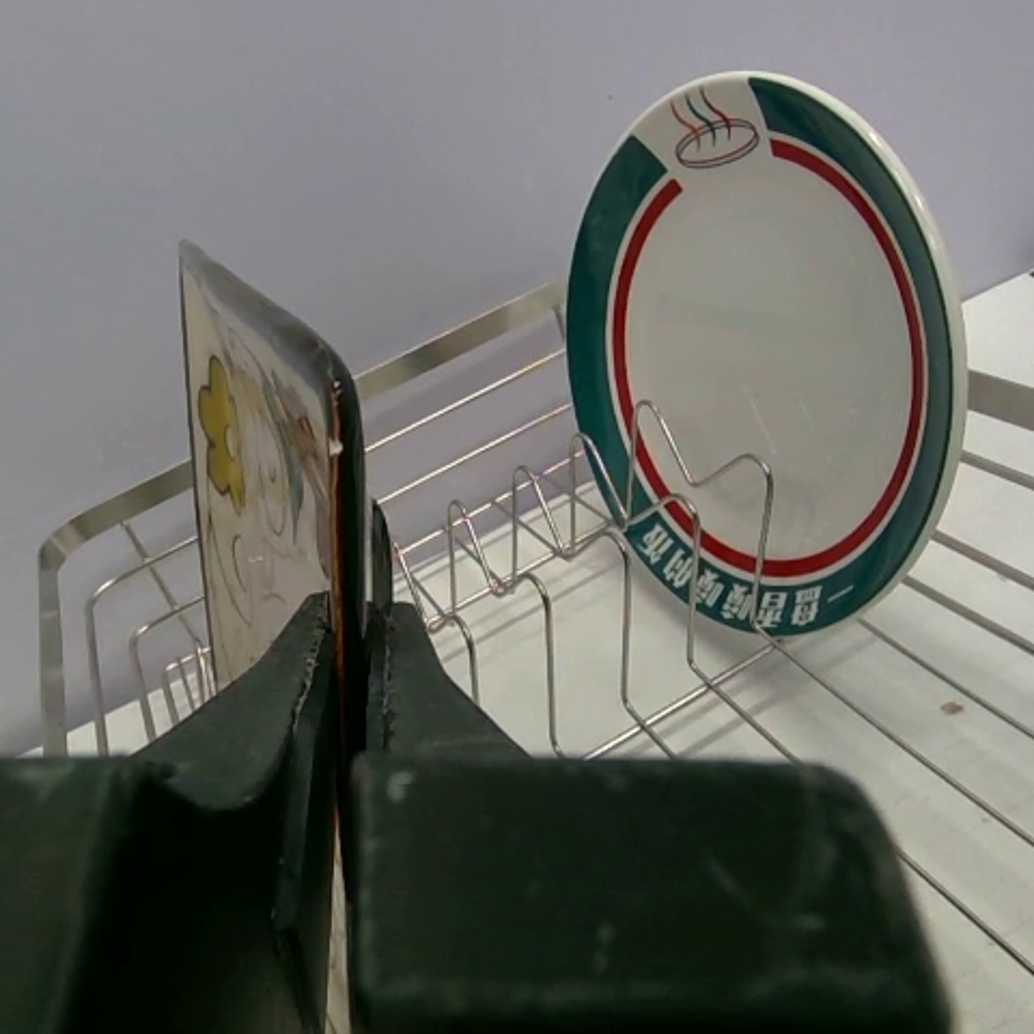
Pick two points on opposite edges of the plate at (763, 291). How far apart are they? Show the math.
Physical span: about 19.3 cm
Edges: (766, 74), (766, 630)
Span in the image = 630 - 74 = 556 px
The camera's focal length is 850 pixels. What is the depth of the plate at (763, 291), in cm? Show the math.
Depth = focal length * physical span / span in the image = 850 * 19.3 / 556 = 29.5 cm
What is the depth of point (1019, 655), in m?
0.304
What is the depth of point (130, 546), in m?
0.410
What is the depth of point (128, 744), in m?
0.422
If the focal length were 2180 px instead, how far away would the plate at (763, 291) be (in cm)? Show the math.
Depth = focal length * physical span / span in the image = 2180 * 19.3 / 556 = 75.7 cm
